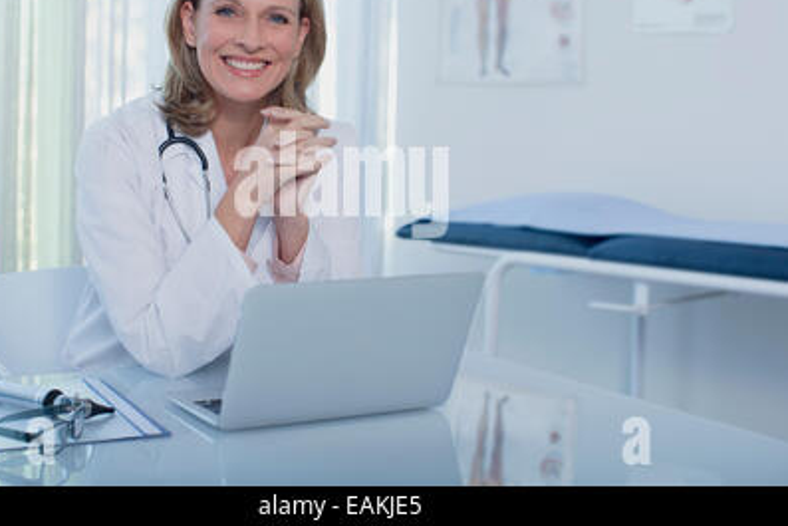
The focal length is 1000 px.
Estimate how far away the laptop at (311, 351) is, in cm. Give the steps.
Endpoints: (176, 398), (456, 376)
True size ≈ 24.7 cm
Size in pixels = √((456 - 176)² + (398 - 376)²) = 281 px
Distance from the camera = focal length × true size / size in pixels = 1000 × 24.7 / 281 = 87.9 cm
